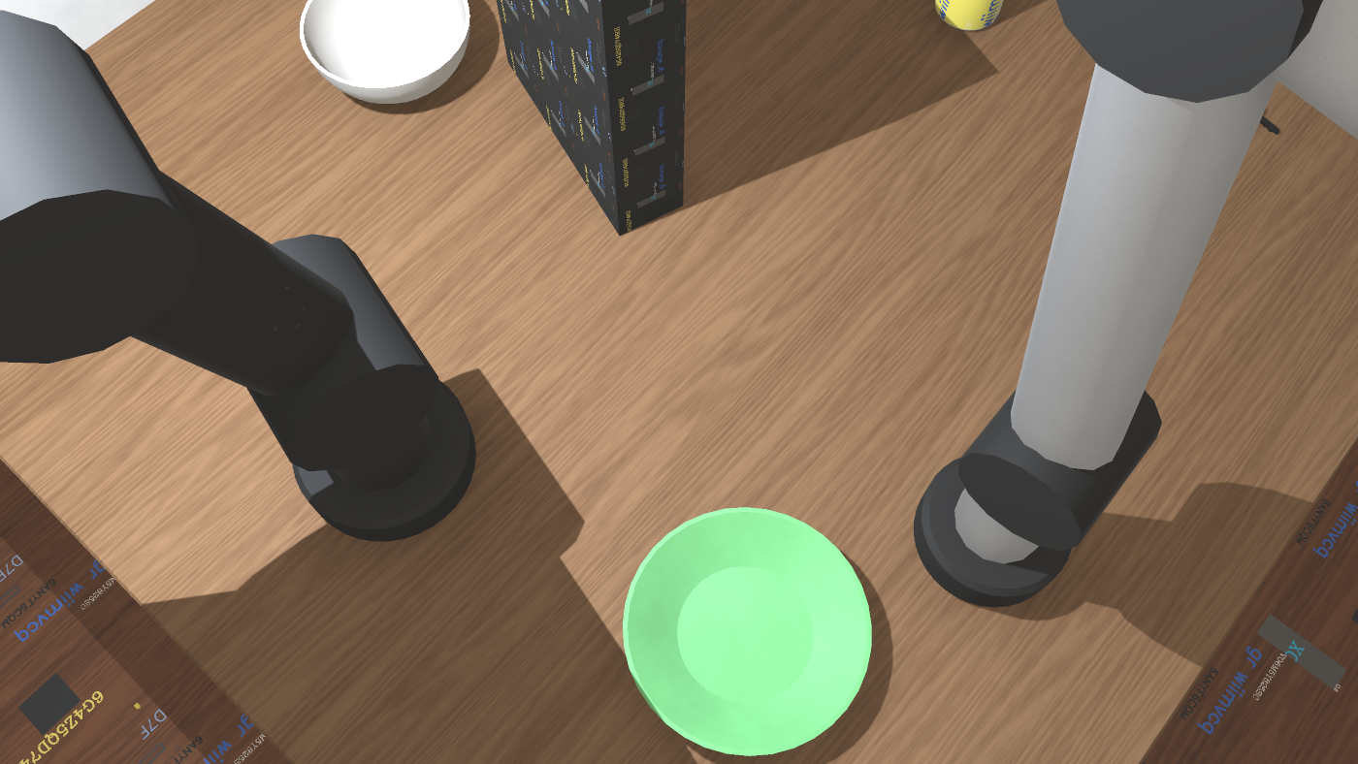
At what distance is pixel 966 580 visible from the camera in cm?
70.8

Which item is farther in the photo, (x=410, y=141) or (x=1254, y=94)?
(x=410, y=141)

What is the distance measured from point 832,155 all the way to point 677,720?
44.7 centimetres

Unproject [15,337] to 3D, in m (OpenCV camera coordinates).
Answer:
(-0.240, -0.016, 0.411)

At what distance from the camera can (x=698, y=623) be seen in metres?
0.72

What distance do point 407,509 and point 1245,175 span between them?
2.217 ft

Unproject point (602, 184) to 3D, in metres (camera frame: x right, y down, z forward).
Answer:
(-0.055, -0.143, 0.824)

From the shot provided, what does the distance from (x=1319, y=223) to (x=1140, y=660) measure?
0.38 meters

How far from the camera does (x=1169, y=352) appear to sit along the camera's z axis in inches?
32.04

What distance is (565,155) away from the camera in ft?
2.90

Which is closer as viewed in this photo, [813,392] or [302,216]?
[813,392]

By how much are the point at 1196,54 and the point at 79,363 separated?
0.75m

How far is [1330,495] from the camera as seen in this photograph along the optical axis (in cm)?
152.8

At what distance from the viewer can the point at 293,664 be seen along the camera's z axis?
71.7 centimetres

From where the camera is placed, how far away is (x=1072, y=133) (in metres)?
0.90

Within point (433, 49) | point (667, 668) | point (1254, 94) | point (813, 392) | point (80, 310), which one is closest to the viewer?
point (1254, 94)

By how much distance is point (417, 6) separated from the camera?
0.92 meters

